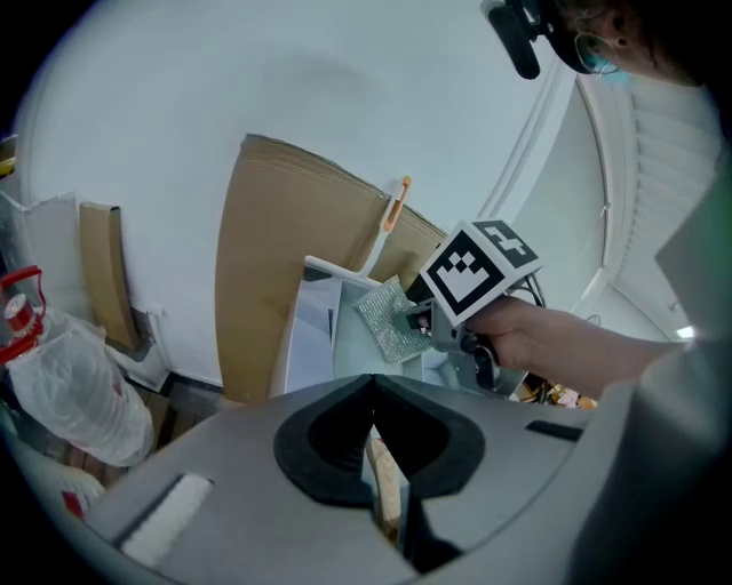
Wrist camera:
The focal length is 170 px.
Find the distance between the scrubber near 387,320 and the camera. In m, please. about 0.282 meters
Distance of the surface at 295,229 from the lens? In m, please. about 0.333 meters
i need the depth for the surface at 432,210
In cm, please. about 39.6 centimeters
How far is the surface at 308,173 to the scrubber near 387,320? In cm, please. about 31.2 centimeters
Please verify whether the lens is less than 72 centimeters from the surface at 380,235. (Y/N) Y
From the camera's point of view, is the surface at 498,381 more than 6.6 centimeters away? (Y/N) Y
